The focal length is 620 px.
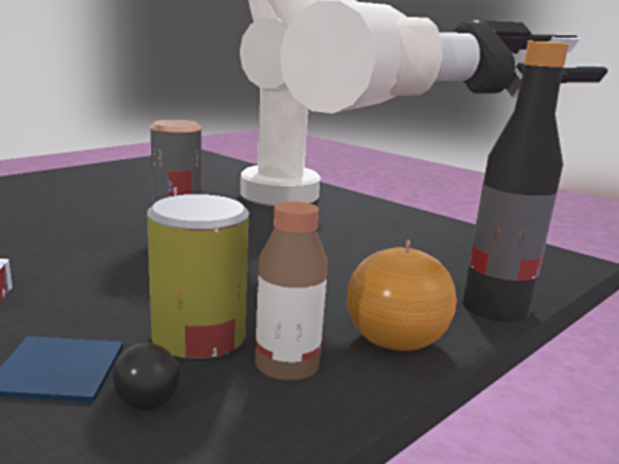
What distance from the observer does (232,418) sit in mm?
390

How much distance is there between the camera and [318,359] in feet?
1.49

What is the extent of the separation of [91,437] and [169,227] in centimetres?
14.5

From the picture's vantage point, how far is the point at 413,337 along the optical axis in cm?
46.1

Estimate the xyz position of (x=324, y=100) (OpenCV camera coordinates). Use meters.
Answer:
(0.011, -0.107, 0.515)

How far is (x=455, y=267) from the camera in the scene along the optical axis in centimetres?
67.5

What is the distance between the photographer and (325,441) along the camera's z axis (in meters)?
0.38

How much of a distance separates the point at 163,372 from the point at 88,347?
0.11 meters

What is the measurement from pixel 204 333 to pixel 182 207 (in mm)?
94

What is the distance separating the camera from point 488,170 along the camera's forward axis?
0.54 meters

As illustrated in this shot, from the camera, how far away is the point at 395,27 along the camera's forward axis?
0.53 m

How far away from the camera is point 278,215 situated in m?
0.41

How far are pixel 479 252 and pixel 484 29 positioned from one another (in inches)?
8.35

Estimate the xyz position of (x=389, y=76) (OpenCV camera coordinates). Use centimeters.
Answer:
(6.4, -12.7, 52.2)

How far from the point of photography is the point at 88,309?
0.52 meters

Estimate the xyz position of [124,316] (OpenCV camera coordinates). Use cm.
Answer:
(-15.7, 7.2, 51.4)

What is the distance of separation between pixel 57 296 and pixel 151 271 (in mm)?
150
